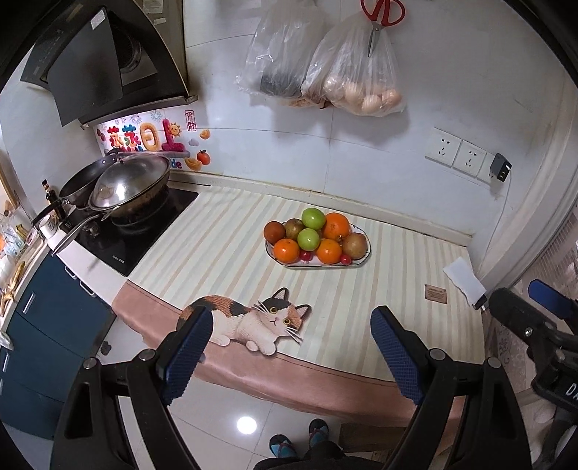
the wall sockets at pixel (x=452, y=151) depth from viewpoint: 44.9 centimetres
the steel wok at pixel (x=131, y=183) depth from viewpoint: 53.8 centimetres
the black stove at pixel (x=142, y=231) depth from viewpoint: 62.8 centimetres
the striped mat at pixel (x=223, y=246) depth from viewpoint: 60.1 centimetres
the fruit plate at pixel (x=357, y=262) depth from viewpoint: 54.5 centimetres
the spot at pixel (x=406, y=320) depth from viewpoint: 44.6 centimetres
